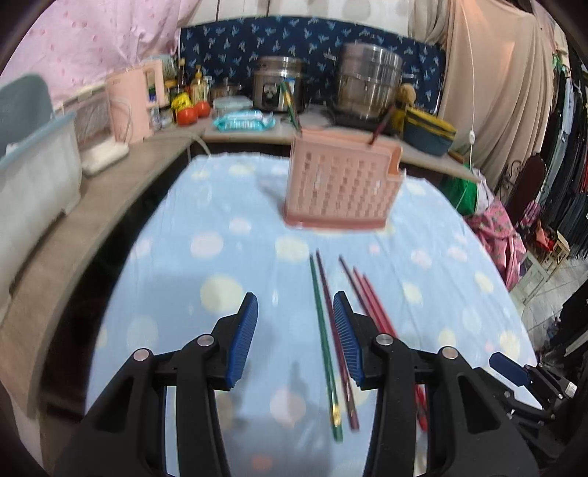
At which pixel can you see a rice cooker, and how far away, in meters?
[275,86], 0.753 meters

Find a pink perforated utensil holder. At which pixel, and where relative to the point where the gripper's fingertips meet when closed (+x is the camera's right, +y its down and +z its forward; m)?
(340, 184), offset (0.066, -0.113, 0.184)

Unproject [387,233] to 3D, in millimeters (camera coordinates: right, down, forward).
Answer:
(164, -8, 376)

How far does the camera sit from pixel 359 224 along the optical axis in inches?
14.51

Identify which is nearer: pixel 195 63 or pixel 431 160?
pixel 431 160

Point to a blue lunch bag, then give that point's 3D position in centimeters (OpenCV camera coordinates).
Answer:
(428, 132), at (50.2, -39.6, 67.2)

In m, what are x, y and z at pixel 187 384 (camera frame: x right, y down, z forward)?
(-0.032, 0.044, 0.051)

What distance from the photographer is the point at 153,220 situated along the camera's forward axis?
0.33 m

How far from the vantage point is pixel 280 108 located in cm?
82.0

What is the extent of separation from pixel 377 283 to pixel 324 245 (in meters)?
0.10

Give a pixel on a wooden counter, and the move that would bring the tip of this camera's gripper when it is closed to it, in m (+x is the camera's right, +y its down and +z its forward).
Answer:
(110,198), offset (-0.330, -0.105, 0.172)

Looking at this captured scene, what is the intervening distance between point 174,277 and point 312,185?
0.23m

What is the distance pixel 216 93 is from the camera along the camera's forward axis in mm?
881

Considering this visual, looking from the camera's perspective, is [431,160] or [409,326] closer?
[409,326]

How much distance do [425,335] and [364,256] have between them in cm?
14.9

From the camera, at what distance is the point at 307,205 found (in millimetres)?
338

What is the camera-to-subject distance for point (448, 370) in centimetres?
5.3

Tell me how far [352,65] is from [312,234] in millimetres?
739

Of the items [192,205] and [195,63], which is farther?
[195,63]

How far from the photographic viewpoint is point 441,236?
0.39 meters

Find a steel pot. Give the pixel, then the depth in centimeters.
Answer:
[368,81], 66.0 centimeters

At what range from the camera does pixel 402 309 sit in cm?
26.4

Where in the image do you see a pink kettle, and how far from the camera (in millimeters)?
[134,99], 427 millimeters
